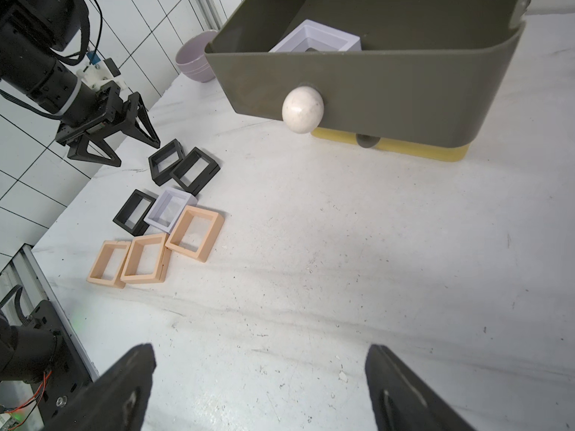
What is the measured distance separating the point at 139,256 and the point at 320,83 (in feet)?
1.23

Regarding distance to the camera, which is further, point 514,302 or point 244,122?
point 244,122

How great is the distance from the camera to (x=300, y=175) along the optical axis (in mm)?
375

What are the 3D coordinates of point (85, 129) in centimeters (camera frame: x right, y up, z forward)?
(-26.2, 10.3, 29.7)

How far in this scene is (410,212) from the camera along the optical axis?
1.005 ft

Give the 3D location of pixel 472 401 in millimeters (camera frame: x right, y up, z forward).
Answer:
(148, -140, 220)

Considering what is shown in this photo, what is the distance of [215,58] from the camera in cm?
19.6

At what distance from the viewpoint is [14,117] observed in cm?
42.1

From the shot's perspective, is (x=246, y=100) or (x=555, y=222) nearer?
(x=246, y=100)

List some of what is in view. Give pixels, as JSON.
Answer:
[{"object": "yellow tier", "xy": [414, 149]}]

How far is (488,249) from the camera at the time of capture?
10.59 inches

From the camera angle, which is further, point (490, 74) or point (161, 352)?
point (161, 352)

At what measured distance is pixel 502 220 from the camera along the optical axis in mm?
278

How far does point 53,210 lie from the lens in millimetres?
512

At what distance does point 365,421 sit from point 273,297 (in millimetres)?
136

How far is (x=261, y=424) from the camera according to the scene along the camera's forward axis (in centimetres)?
24.5

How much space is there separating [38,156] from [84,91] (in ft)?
1.05

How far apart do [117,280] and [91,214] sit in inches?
8.13
